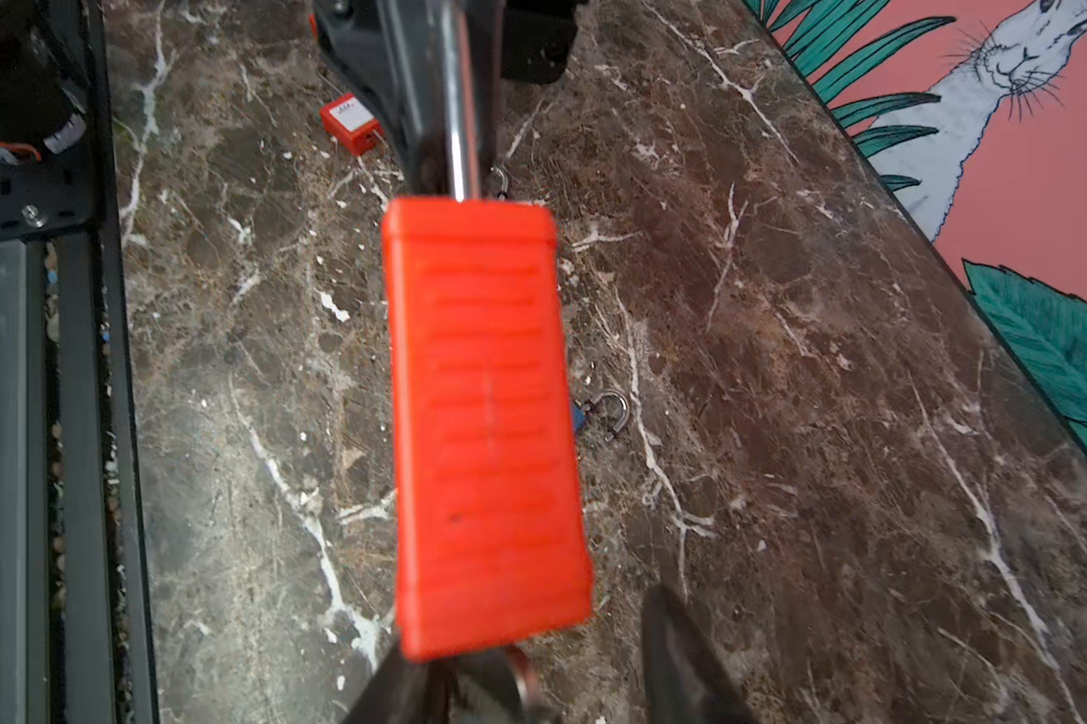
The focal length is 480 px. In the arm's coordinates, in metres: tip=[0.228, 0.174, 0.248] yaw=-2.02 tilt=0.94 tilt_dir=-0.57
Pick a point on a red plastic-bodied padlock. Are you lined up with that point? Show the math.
Red plastic-bodied padlock: pixel (491, 566)
Spot straight below the gripper: (539, 612)
Gap right in the picture ≈ -0.013 m
Gap up in the picture ≈ 0.005 m
Picture right, in the arm's axes = (cos(yaw), sin(yaw)) = (cos(-2.02), sin(-2.02)) = (-0.434, -0.901)
Picture up, in the arm's axes = (-sin(yaw), cos(yaw)) = (0.901, -0.434)
Move = gap right × picture right + gap up × picture up = -0.013 × (-0.434, -0.901) + 0.005 × (0.901, -0.434) = (0.010, 0.010) m
Goal = tip + move = (0.228, 0.174) + (0.010, 0.010) = (0.238, 0.184) m
Length of the move = √(0.010² + 0.010²) = 0.014 m
Lined up (within 0.02 m)? 0.014 < 0.02, so yes
